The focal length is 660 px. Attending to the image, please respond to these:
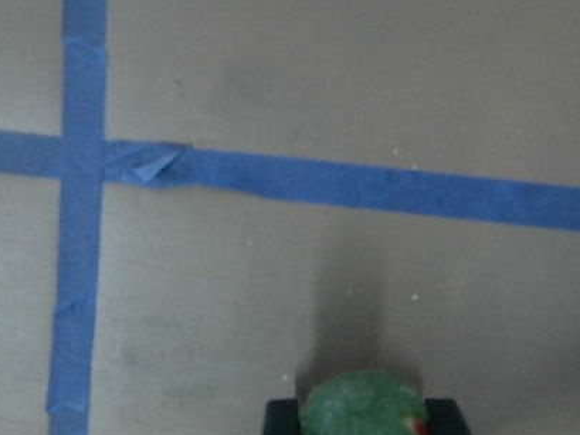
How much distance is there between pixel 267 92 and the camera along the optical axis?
0.485 feet

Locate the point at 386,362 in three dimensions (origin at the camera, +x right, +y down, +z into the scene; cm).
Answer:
(2.3, 3.4, 15.7)

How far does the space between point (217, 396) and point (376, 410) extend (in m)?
0.04

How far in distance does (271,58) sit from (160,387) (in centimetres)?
8.3

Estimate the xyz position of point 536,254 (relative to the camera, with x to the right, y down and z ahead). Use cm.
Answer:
(5.7, 0.8, 15.0)

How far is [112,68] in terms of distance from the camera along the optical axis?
14.9 cm

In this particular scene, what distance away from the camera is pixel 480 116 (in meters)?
0.14

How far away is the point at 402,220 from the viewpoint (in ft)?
0.49

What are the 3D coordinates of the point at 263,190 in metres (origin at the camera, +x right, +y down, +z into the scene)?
(-0.006, -0.006, 0.152)

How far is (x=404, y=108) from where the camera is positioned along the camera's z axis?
0.479 ft

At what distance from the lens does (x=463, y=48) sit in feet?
0.47

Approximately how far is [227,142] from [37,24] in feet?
0.16

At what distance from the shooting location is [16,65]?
151mm

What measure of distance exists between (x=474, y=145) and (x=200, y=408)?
0.297ft

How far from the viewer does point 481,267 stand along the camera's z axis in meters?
0.15

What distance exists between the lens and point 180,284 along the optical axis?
0.516ft

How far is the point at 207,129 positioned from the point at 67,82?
1.32 inches

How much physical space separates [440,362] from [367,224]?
3.7 centimetres
